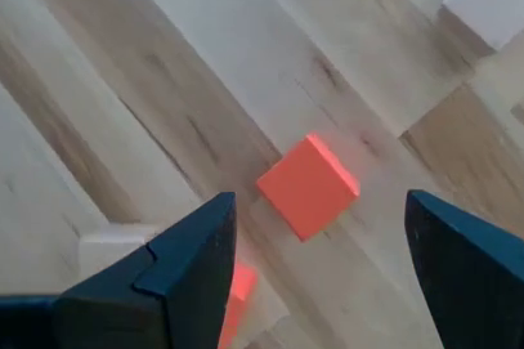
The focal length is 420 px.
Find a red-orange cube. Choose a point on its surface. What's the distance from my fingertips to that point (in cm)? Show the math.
Where the fingertips would meet: at (327, 207), depth ≈ 10.9 cm
Red-orange cube: at (308, 186), depth ≈ 16.2 cm
Ahead = object depth − fingertip depth = 16.2 − 10.9 = 5.3 cm
Right of the fingertips ≈ -0.2 cm
Down from the fingertips ≈ 0.1 cm
Straight-line distance = √(ahead² + right² + down²) = √(5.3² + (-0.2)² + 0.1²) = 5.3 cm
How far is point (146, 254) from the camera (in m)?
0.071
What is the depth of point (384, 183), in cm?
18.7
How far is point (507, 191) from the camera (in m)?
0.180
